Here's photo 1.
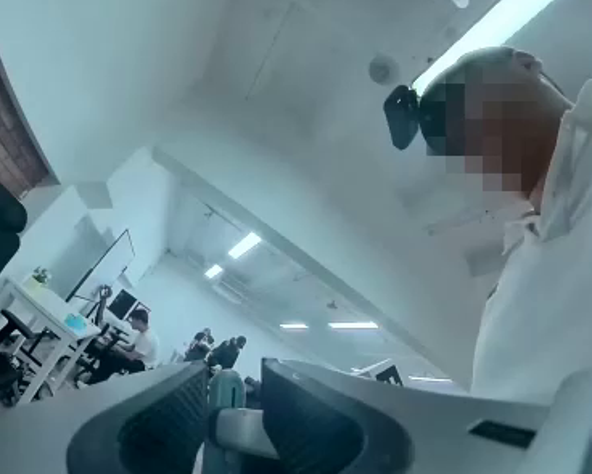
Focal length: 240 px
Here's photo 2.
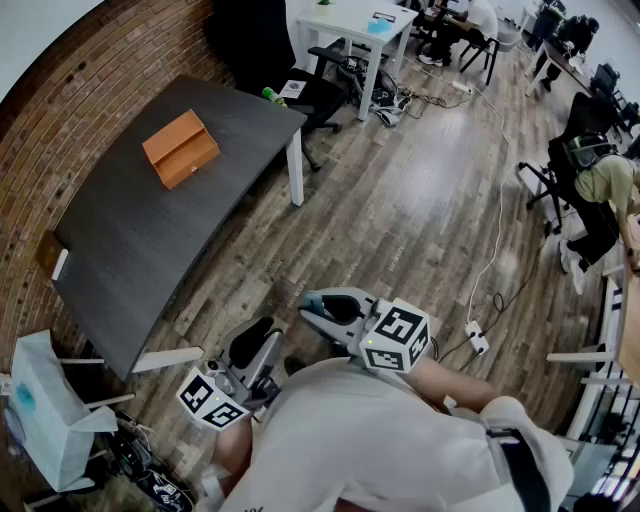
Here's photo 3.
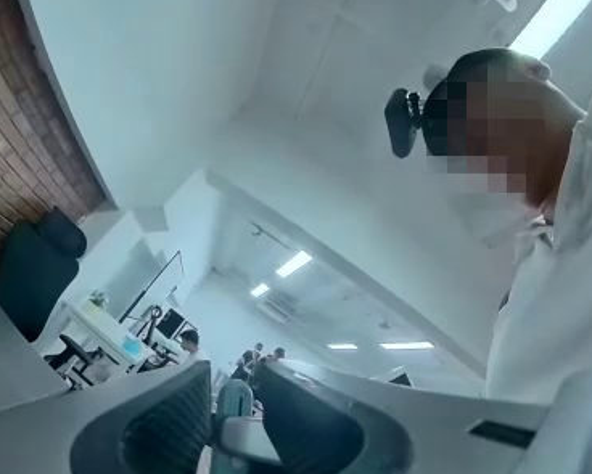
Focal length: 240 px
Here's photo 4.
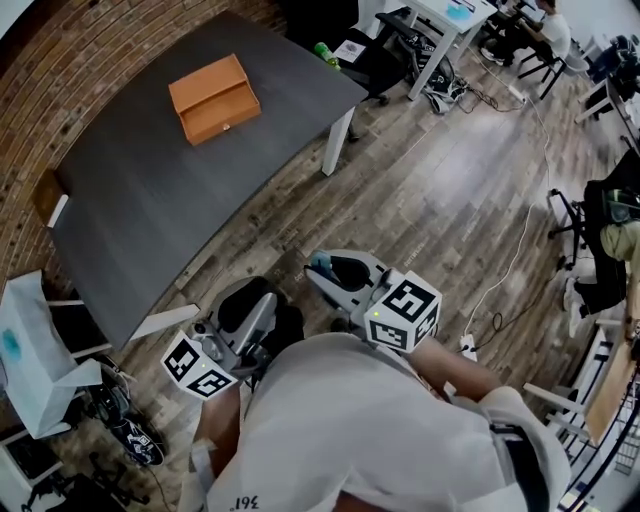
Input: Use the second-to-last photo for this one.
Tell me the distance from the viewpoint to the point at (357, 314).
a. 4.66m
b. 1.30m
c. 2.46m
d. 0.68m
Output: a.
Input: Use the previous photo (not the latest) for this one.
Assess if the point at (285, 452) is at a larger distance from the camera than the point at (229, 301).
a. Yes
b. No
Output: b.
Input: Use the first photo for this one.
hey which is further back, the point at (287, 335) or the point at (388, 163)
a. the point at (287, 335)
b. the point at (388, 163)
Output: a.
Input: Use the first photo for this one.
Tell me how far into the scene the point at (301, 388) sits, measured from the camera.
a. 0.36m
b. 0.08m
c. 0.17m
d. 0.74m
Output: b.
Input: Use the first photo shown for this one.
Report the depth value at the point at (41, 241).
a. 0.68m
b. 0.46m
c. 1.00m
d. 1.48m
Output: c.
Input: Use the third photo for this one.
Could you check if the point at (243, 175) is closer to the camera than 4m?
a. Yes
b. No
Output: a.
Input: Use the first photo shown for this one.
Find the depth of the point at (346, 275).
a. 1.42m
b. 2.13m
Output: b.
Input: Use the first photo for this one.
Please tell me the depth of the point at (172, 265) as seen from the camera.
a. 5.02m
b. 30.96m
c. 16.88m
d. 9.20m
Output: a.
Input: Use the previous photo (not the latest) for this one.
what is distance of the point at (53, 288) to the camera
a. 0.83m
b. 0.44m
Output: a.
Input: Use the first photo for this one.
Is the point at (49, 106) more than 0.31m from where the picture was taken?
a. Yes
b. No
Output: a.
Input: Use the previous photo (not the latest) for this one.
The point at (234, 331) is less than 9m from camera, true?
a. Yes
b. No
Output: a.
